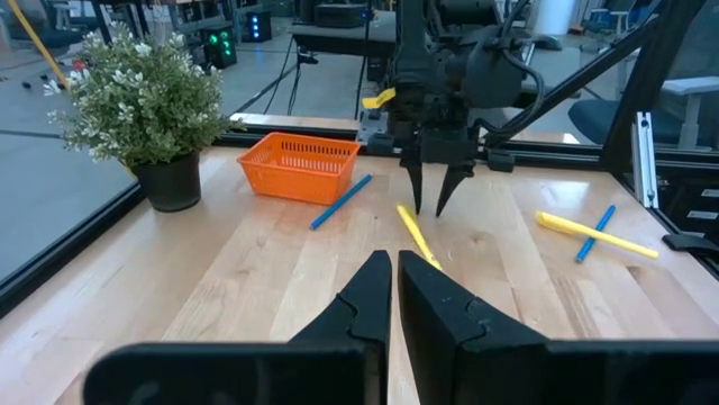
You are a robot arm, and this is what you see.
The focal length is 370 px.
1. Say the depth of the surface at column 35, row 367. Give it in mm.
Around 300 millimetres
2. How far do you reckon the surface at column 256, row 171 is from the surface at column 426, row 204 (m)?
Around 0.245 metres
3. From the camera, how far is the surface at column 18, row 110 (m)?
Around 3.231 metres
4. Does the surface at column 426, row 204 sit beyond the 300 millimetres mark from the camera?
Yes
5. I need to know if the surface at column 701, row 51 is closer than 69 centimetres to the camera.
No
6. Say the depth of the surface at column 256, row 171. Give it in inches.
Around 20.0 inches
